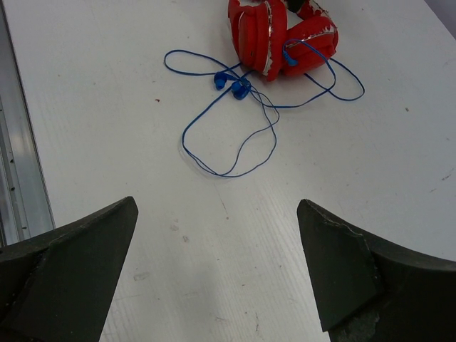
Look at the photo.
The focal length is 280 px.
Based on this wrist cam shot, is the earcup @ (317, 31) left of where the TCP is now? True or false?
false
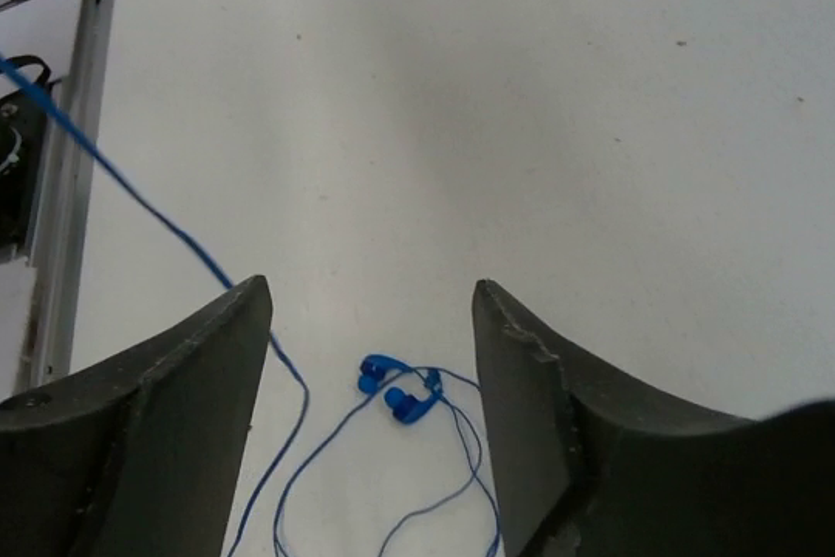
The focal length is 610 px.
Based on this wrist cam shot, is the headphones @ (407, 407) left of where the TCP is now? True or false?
false
